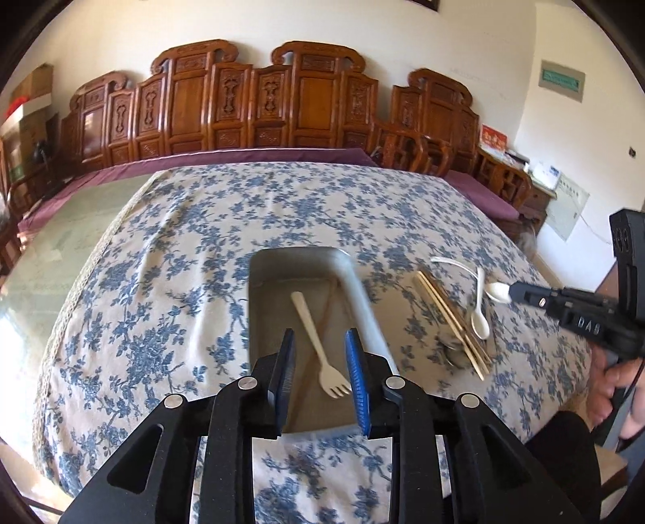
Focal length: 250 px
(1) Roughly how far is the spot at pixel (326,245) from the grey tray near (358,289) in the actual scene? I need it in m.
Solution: approx. 0.151 m
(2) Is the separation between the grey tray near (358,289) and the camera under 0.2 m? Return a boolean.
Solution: false
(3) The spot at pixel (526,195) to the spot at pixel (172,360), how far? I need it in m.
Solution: approx. 1.665 m
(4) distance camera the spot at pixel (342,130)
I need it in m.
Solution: approx. 1.211 m
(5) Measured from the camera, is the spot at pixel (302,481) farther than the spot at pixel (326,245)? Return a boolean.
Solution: false
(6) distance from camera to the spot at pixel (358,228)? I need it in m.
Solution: approx. 0.451 m
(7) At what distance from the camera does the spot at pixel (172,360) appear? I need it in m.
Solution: approx. 0.223 m
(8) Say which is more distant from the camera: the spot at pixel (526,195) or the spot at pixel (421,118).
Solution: the spot at pixel (421,118)
